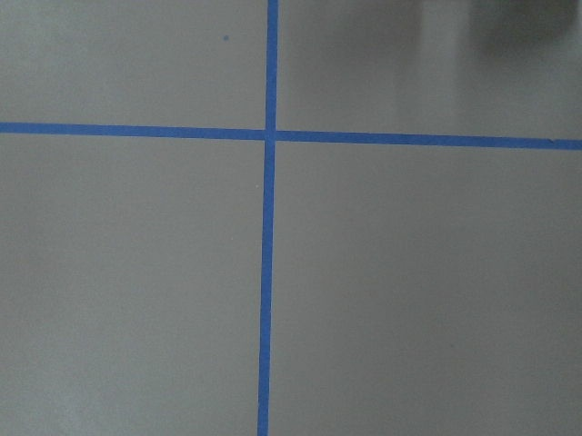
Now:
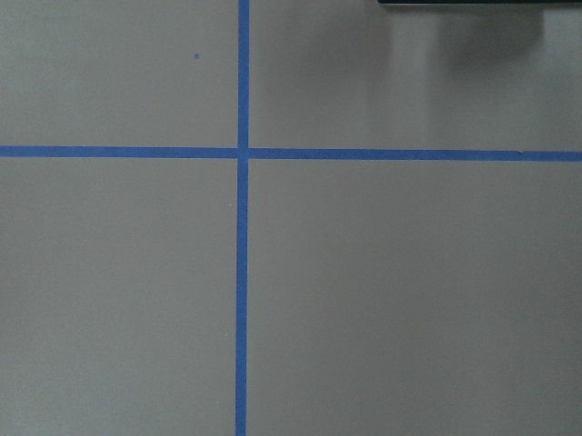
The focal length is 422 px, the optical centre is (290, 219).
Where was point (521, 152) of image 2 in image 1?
[552, 139]
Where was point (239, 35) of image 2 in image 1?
[269, 17]
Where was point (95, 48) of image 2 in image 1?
[128, 29]
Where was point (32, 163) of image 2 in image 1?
[64, 141]
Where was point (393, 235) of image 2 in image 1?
[418, 221]
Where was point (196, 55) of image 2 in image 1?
[226, 37]
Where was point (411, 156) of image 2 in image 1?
[439, 141]
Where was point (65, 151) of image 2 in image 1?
[97, 130]
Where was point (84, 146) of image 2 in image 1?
[114, 125]
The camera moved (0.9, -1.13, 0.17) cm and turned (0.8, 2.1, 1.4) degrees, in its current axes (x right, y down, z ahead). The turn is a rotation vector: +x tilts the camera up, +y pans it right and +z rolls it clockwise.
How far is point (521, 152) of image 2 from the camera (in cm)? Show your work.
In image 1: (552, 139)
Lens distortion: small
With the camera's turn undone = (552, 139) rotated by (-0.8, -2.1, -1.4) degrees = (529, 141)
Disparity in y = 141 - 152 = -11 px
Pixels from centre = 141 - 219 = -78 px
Depth = (focal length × move down - pixels from centre × move ahead) / disparity = (422 × (-1.13) - (-78) × 0.17) / (-11) = (-476.86 - (-13.26)) / (-11) = -463.6 / (-11) = 42.1 cm
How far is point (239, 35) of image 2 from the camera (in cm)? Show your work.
In image 1: (269, 17)
Lens distortion: small
With the camera's turn undone = (269, 17) rotated by (-0.8, -2.1, -1.4) degrees = (249, 24)
Disparity in y = 24 - 35 = -11 px
Pixels from centre = 24 - 219 = -195 px
Depth = (focal length × move down - pixels from centre × move ahead) / disparity = (422 × (-1.13) - (-195) × 0.17) / (-11) = (-476.86 - (-33.15)) / (-11) = -443.71 / (-11) = 40.3 cm
